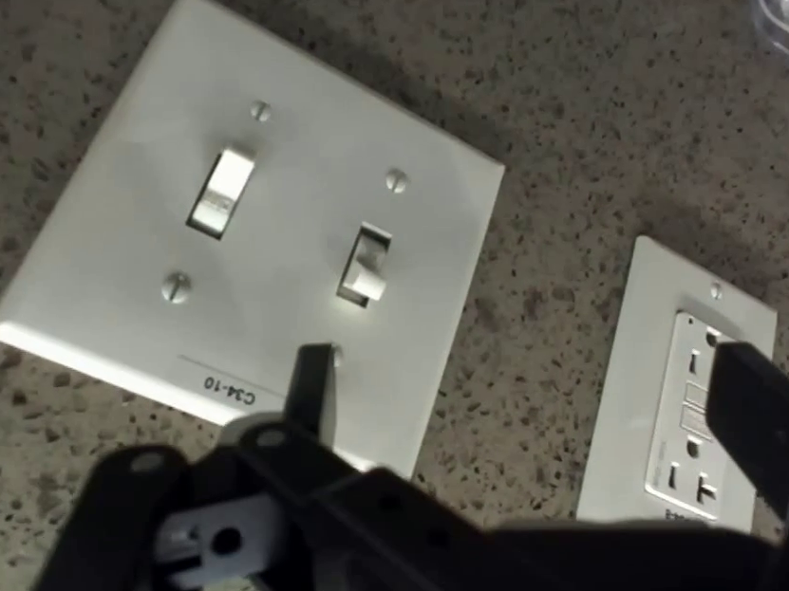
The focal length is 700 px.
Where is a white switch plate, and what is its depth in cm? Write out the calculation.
Position in the image: (199, 352)
Endpoints: (83, 160), (462, 307)
Span in pixels = sqrt((462 - 83)**2 + (307 - 160)**2) = 407 px
True span ~ 11.5 cm
Depth = focal length * true span / span in pixels = 700 * 11.5 / 407 = 19.8 cm
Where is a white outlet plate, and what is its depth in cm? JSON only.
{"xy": [672, 288], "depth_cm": 25.3}
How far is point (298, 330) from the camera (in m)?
0.194
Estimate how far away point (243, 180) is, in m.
0.189
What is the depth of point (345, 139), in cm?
21.5
